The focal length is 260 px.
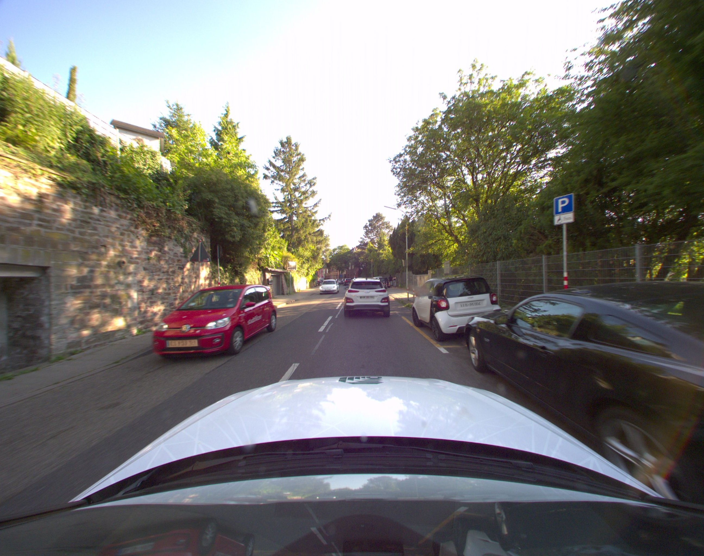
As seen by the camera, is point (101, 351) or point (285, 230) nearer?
point (101, 351)

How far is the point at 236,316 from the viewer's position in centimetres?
582

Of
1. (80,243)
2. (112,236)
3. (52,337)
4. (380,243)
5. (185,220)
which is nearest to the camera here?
(52,337)

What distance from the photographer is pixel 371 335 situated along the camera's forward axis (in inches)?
280

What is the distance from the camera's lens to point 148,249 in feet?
26.1

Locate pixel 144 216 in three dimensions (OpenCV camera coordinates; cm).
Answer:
(-625, -175, 776)

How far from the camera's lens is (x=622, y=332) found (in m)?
1.87

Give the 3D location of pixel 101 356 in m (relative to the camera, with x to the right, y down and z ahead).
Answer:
(-5.48, 1.71, 5.66)

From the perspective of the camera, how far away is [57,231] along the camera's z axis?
5539 millimetres

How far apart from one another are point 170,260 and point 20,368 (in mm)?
4231

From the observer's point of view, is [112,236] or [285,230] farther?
[285,230]

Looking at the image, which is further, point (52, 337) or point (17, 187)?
point (52, 337)

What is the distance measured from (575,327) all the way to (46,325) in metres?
8.99

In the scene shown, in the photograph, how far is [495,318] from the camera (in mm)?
3333

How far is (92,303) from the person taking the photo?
623 cm

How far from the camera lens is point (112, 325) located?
6744 millimetres

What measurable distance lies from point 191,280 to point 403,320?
8.14 meters

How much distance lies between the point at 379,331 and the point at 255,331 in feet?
11.0

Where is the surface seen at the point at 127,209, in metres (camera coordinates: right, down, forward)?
(-6.28, -1.82, 7.23)

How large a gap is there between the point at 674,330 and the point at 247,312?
657cm

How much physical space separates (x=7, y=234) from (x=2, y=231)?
9cm

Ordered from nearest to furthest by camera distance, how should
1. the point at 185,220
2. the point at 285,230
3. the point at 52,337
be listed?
1. the point at 52,337
2. the point at 185,220
3. the point at 285,230

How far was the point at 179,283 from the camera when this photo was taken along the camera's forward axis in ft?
30.8
